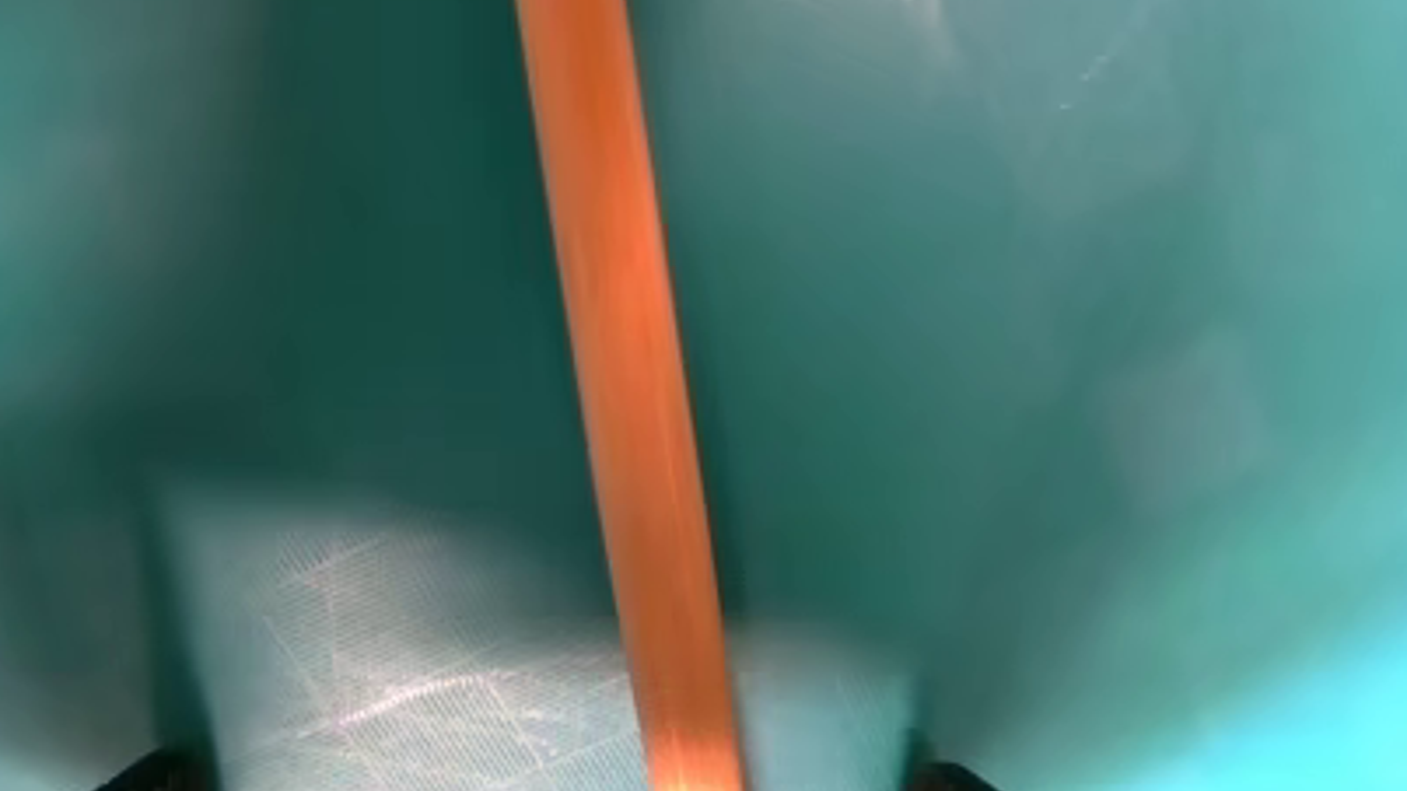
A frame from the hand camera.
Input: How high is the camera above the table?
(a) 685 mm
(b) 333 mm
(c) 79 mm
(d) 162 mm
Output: (c)
